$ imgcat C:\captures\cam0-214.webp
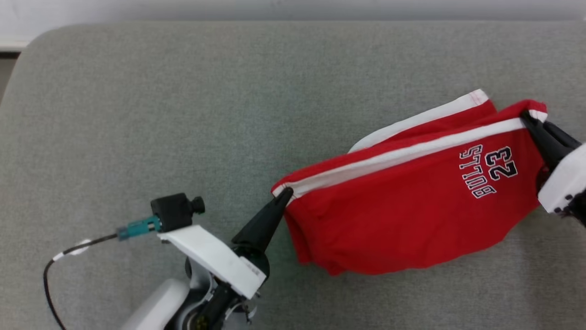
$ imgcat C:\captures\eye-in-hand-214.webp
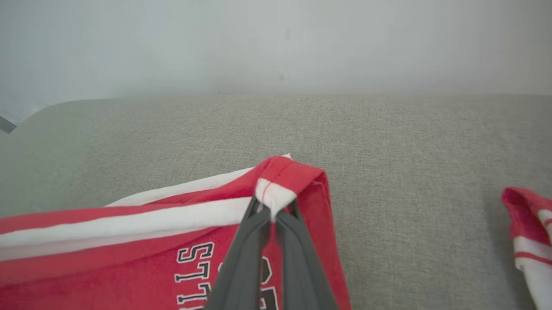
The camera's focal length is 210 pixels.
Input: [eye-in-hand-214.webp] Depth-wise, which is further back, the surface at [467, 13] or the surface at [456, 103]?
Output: the surface at [467, 13]
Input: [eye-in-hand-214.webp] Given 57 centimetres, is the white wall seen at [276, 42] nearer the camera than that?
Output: yes
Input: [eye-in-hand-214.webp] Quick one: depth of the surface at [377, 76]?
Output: around 41.0 centimetres
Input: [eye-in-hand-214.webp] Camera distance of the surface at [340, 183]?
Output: around 19.1 centimetres
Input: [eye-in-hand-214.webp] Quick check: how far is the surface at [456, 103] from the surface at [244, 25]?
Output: around 35.4 centimetres
